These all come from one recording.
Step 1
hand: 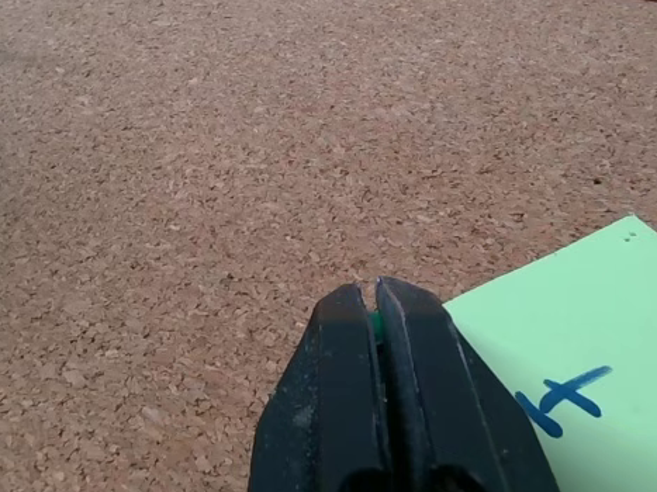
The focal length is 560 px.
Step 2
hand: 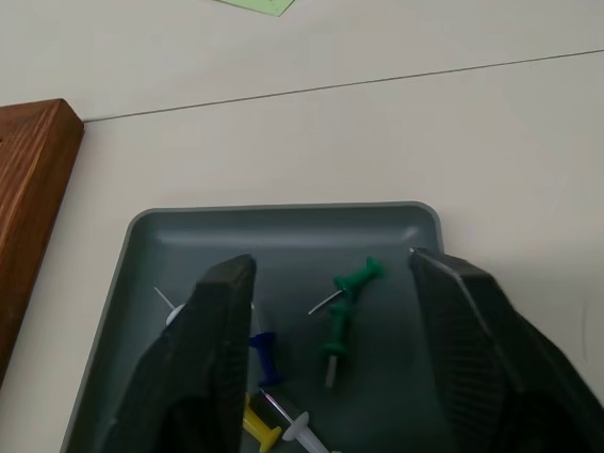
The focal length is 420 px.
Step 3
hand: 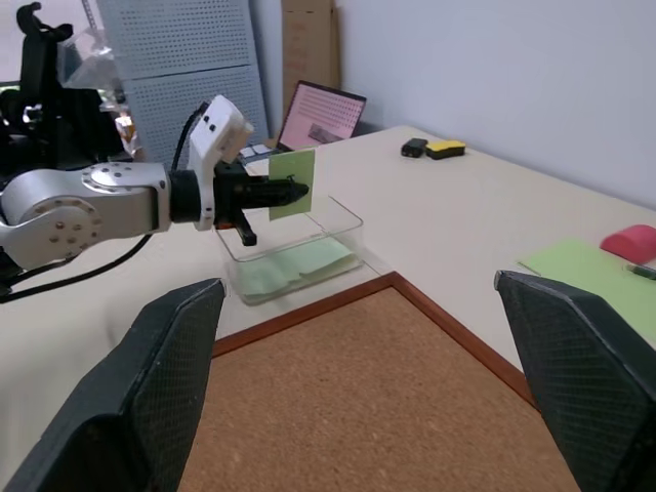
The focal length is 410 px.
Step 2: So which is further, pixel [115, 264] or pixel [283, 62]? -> Pixel [283, 62] is deeper.
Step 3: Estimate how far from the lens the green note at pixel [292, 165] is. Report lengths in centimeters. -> It's 41.1 centimetres away.
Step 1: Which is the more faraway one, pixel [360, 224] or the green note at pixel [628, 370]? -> Pixel [360, 224] is further.
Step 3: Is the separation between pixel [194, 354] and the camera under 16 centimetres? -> Yes
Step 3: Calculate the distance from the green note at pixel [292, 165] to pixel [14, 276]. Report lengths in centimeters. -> The distance is about 25.6 centimetres.
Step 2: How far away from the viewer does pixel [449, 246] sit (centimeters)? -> That's 12.5 centimetres.
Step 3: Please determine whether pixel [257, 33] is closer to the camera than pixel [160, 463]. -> No
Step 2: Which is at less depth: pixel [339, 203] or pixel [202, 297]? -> Pixel [202, 297] is closer to the camera.
